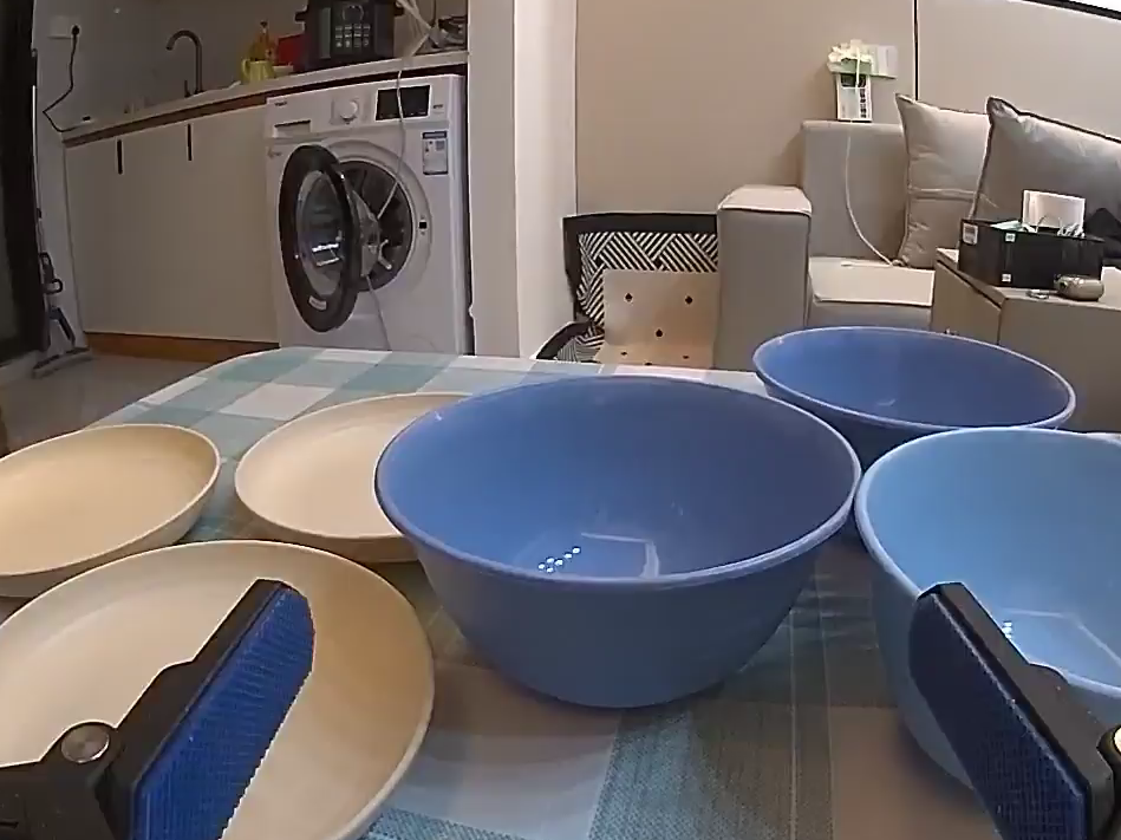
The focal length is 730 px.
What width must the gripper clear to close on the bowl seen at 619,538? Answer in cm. 11.6 cm
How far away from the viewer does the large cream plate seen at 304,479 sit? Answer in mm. 409 mm
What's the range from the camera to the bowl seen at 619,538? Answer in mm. 309 mm
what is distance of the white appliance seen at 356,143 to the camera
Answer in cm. 172.1 cm
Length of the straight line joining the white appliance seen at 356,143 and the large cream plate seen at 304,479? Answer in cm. 155.3 cm
